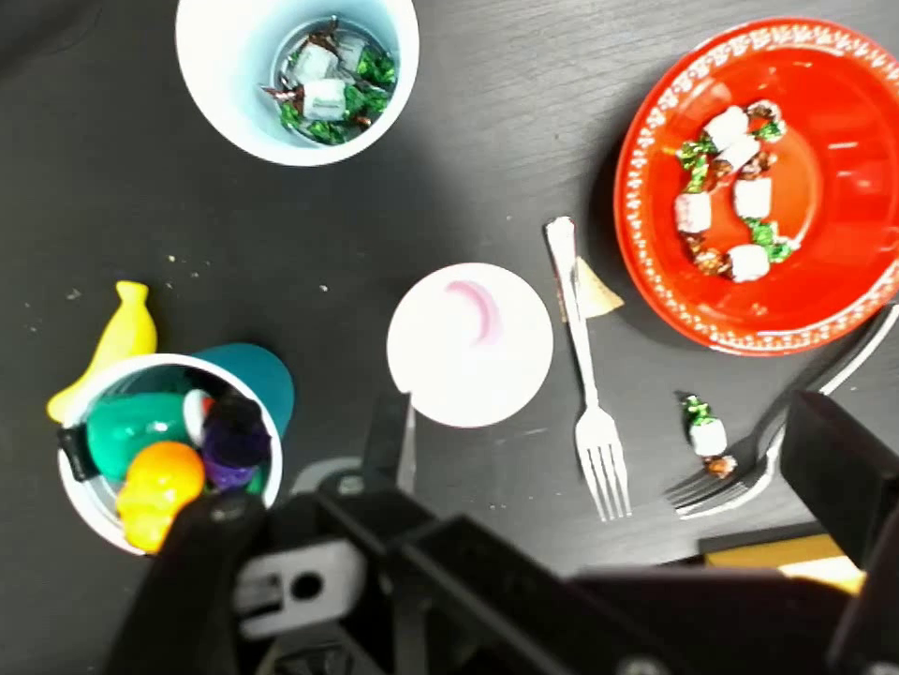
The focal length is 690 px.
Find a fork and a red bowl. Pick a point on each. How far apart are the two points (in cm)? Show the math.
Fork: pixel (596, 437), depth ≈ 44.2 cm
Red bowl: pixel (859, 170), depth ≈ 39.5 cm
Gap across the image ≈ 21.4 cm
Depth gap = 44.2 - 39.5 = 4.7 cm
Total distance = √(gap across the image² + depth gap²) = √(21.4² + 4.7²) = 21.9 cm
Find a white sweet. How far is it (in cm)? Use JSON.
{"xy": [692, 202], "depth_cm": 39.6}
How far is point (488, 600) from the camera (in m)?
0.08
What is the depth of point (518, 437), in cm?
44.0
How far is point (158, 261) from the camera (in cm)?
40.7
